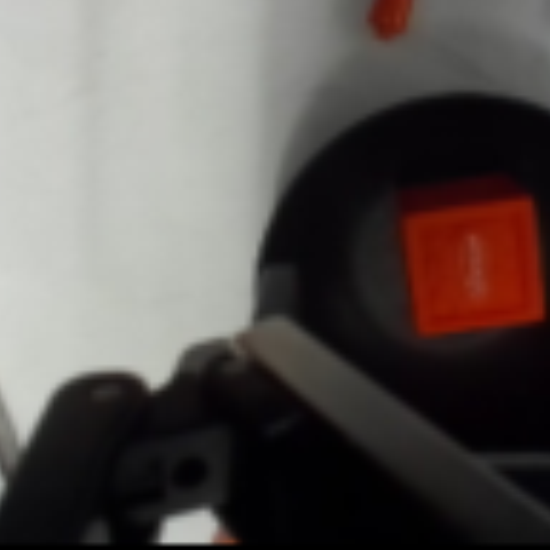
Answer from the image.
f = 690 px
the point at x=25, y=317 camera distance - 37 centimeters
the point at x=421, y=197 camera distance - 31 centimeters
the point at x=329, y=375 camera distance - 10 centimeters
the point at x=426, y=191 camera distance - 32 centimeters
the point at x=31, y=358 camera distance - 38 centimeters
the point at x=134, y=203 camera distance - 35 centimeters
